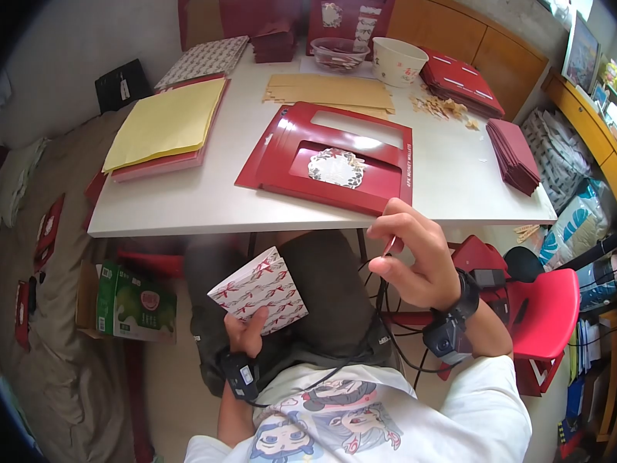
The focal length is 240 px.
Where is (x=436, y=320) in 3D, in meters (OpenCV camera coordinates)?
(0.124, 0.088, 0.196)

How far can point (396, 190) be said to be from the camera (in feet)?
0.946

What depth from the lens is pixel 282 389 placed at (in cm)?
30.1

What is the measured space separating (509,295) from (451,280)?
571 mm

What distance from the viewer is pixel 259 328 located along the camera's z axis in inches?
10.95

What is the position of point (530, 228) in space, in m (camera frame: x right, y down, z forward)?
(1.181, -0.019, 0.846)

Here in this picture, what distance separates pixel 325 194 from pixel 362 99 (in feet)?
0.837

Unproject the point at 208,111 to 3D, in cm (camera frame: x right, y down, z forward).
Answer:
(-16.3, -19.1, 32.1)

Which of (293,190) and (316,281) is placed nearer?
(293,190)

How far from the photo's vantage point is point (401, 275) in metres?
0.158

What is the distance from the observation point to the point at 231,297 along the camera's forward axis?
234 mm

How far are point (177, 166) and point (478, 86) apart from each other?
72.4 cm

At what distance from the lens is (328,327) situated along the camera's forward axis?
1.130ft

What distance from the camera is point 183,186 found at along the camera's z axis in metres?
0.308

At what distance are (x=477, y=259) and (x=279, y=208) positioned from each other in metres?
0.603

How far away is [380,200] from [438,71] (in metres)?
0.460

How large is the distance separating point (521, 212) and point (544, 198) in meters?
0.134

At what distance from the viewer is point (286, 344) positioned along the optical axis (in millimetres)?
392

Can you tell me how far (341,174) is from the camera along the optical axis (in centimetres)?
29.1
